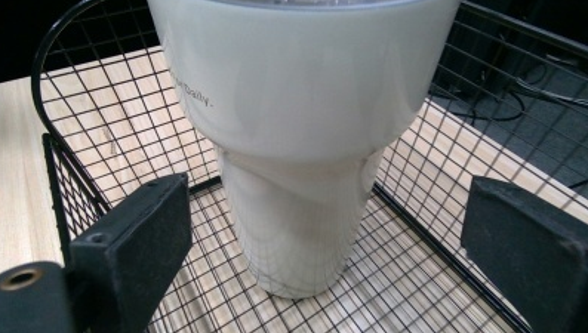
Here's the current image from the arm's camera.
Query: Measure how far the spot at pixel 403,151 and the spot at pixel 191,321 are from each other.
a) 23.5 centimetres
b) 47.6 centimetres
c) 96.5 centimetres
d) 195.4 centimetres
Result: a
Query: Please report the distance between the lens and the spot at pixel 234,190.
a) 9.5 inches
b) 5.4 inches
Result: b
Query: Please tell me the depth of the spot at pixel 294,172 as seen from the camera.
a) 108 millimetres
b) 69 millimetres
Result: a
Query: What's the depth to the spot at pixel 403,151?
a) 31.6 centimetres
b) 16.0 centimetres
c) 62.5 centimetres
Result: a
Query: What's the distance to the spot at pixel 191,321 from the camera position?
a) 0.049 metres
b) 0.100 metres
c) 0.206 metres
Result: c
